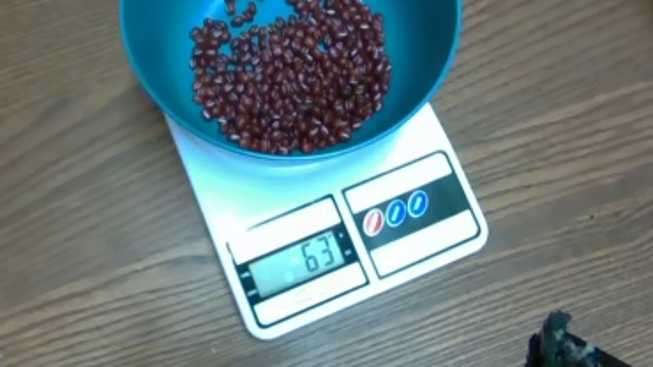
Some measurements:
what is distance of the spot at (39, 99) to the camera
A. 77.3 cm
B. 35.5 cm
B
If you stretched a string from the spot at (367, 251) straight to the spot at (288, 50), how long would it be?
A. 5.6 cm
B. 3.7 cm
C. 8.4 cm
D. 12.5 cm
D
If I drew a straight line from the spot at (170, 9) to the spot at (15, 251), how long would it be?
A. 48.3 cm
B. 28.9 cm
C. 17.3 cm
C
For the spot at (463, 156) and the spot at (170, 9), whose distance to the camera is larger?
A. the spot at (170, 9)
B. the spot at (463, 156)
B
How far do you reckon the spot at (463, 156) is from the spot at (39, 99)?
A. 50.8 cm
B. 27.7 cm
B
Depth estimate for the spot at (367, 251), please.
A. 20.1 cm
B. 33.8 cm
B
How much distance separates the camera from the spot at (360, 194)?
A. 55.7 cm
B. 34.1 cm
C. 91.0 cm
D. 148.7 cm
B
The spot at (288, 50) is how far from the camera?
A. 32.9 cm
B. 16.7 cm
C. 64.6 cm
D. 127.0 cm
A
